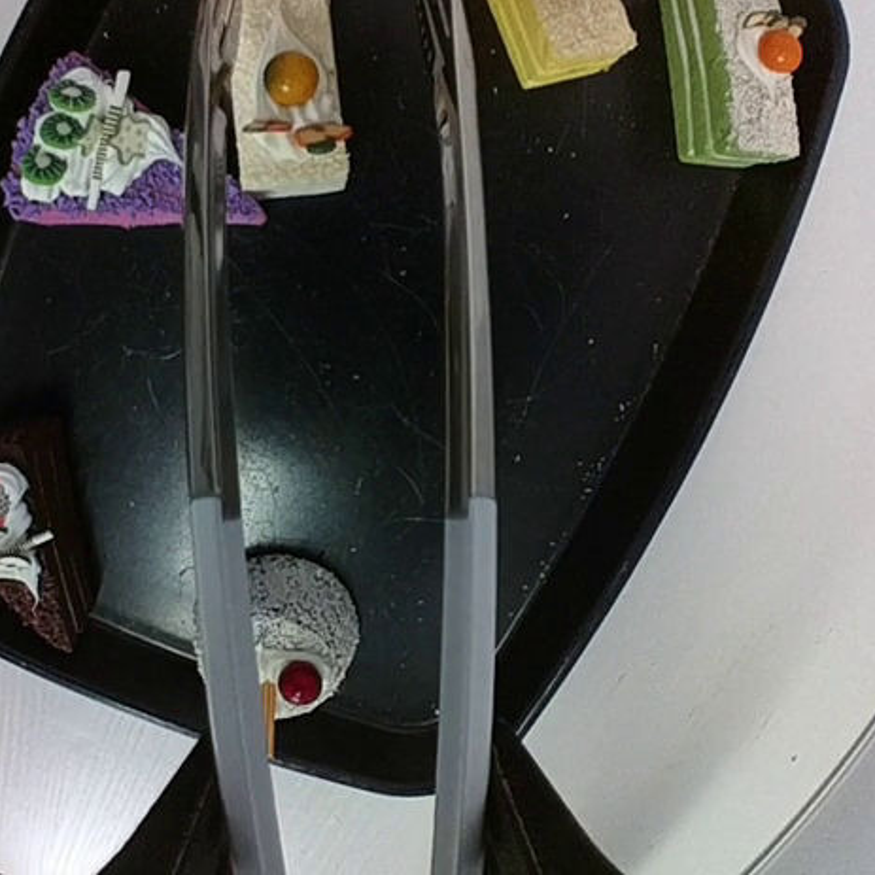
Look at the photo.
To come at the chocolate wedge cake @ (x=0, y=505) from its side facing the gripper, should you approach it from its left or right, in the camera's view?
Right

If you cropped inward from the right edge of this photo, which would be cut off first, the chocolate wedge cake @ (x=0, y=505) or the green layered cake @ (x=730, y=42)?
The green layered cake

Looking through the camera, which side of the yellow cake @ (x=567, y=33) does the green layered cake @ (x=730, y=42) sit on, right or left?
Right

